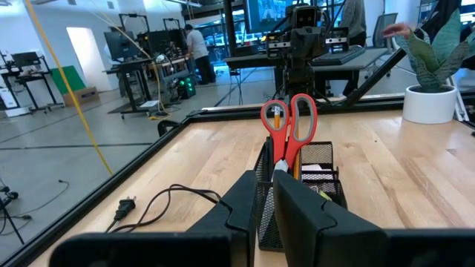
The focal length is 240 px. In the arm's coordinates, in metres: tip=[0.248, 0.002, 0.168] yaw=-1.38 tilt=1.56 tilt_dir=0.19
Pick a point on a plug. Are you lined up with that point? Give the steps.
Plug: at (126, 203)
Where the gripper would land if lowered straight down: below the image
Gap right in the image ~ -0.226 m
Gap up in the image ~ 0.248 m
Image right, in the arm's axes = (cos(yaw), sin(yaw)) = (cos(-1.38), sin(-1.38)) = (0.190, -0.982)
Image up, in the arm's axes = (-sin(yaw), cos(yaw)) = (0.982, 0.190)
Move = gap right * image right + gap up * image up = -0.226 * (0.190, -0.982) + 0.248 * (0.982, 0.190) = (0.201, 0.269) m
Target = tip + move = (0.248, 0.002) + (0.201, 0.269) = (0.449, 0.271) m
Length of the move = sqrt(0.201**2 + 0.269**2) = 0.336 m
Lined up (within 0.02 m)? 0.336 >= 0.02, so no
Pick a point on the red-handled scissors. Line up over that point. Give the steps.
Red-handled scissors: at (286, 150)
Where the gripper would land if lowered straight down: below the image
Gap right in the image ~ 0.041 m
Gap up in the image ~ 0.192 m
Image right, in the arm's axes = (cos(yaw), sin(yaw)) = (cos(-1.38), sin(-1.38)) = (0.190, -0.982)
Image up, in the arm's axes = (-sin(yaw), cos(yaw)) = (0.982, 0.190)
Move = gap right * image right + gap up * image up = 0.041 * (0.190, -0.982) + 0.192 * (0.982, 0.190) = (0.196, -0.004) m
Target = tip + move = (0.248, 0.002) + (0.196, -0.004) = (0.444, -0.002) m
Length of the move = sqrt(0.196**2 + (-0.004)**2) = 0.196 m
Already lined up (within 0.02 m)? 0.196 >= 0.02, so no
